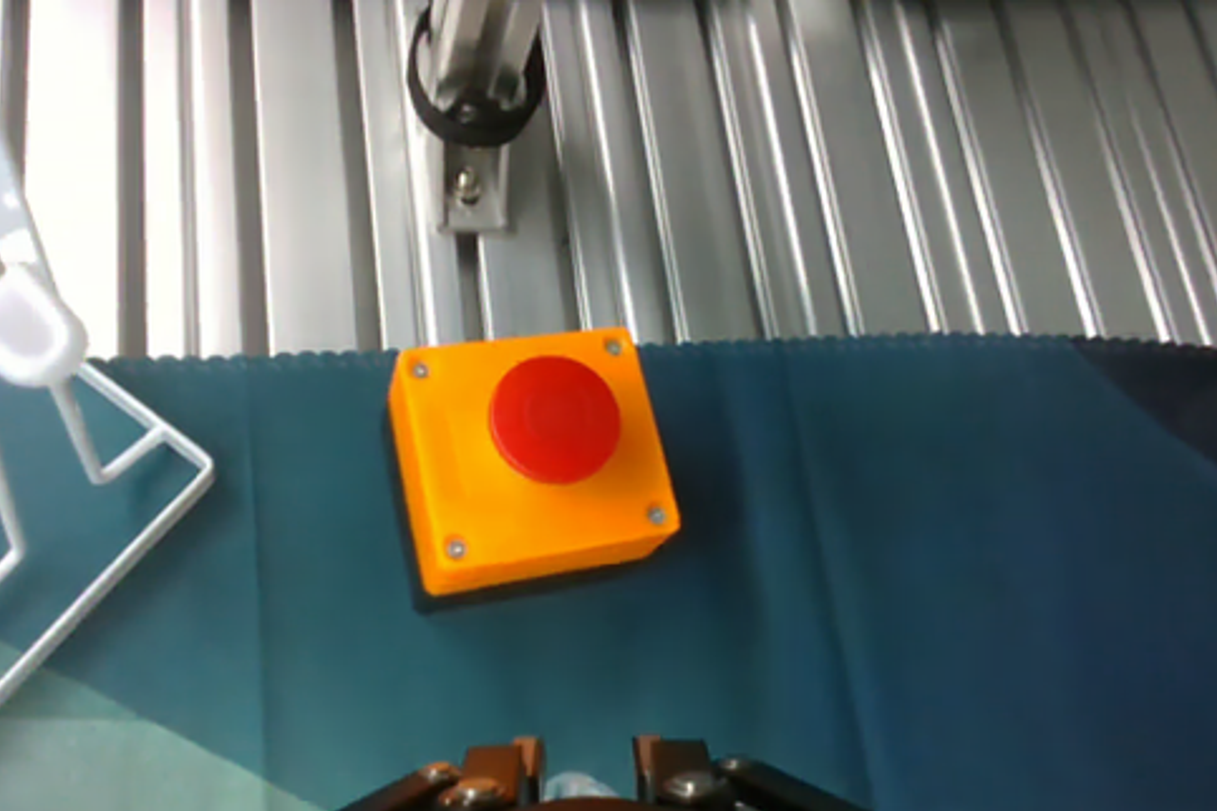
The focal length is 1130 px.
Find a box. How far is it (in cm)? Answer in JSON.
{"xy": [532, 464], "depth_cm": 32.5}
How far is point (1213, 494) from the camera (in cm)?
49.3
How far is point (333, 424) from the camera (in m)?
0.398
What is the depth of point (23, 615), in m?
0.352
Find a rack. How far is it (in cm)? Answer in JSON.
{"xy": [21, 333], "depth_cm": 22.4}
